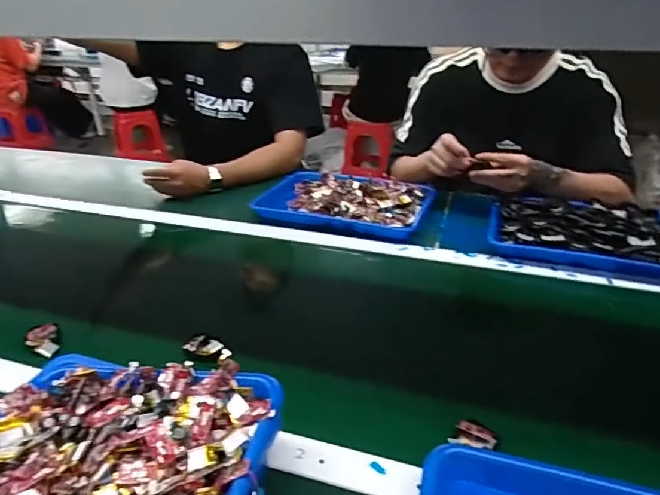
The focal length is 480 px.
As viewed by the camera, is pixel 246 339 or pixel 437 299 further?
pixel 246 339

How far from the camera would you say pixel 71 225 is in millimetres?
1288

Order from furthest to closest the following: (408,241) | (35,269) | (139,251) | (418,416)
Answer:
(139,251)
(35,269)
(408,241)
(418,416)

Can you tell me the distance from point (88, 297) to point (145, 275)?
165mm

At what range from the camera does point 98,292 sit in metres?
1.385

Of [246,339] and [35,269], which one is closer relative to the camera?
[35,269]

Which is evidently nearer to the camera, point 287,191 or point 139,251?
point 287,191

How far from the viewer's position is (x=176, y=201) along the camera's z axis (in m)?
1.074

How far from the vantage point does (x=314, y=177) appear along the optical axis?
107.6 cm

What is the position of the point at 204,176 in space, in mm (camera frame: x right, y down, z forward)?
(-275, -156, 1049)

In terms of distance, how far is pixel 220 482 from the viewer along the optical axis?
330mm

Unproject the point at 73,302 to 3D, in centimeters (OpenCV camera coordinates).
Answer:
(-71.9, 15.4, 134.8)

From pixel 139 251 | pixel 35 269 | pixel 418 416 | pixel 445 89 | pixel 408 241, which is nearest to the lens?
pixel 418 416

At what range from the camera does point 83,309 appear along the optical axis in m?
1.366

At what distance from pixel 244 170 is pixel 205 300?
587 millimetres

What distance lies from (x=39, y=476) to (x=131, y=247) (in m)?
1.120

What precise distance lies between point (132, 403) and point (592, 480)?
0.380 m

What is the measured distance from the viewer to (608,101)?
974 mm

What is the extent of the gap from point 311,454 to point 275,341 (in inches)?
45.56

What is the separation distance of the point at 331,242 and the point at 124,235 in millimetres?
761

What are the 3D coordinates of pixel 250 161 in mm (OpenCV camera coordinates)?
(-183, -199, 1104)

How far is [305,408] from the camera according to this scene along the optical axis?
54.0 cm

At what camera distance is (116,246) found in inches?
54.04
